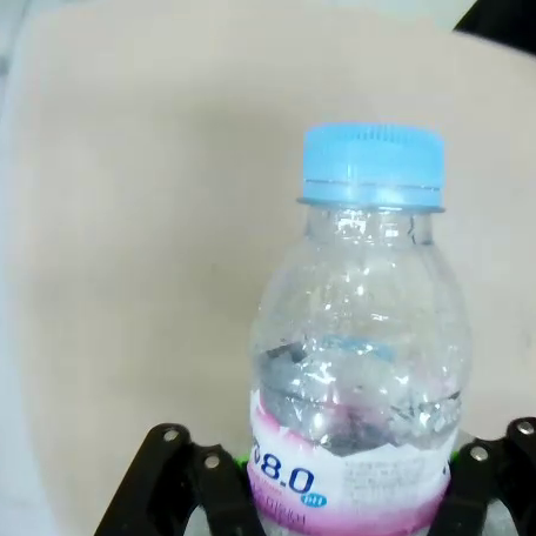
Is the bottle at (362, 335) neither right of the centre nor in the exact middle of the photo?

no

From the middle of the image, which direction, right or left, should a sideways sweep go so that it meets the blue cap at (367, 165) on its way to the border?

right

